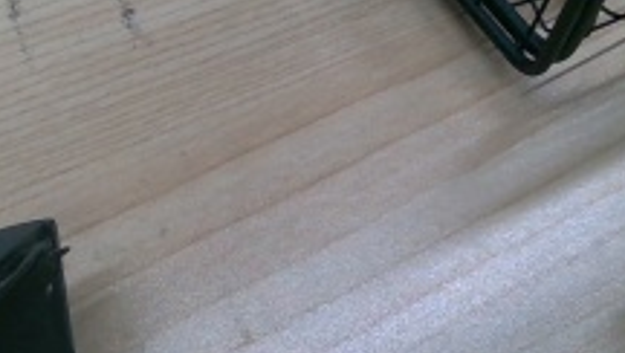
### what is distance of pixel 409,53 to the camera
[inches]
about 5 inches

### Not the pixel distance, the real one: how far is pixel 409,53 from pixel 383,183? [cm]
about 3 centimeters

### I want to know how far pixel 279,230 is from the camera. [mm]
about 107 millimeters

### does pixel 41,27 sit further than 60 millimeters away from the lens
yes

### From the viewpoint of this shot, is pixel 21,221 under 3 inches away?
no

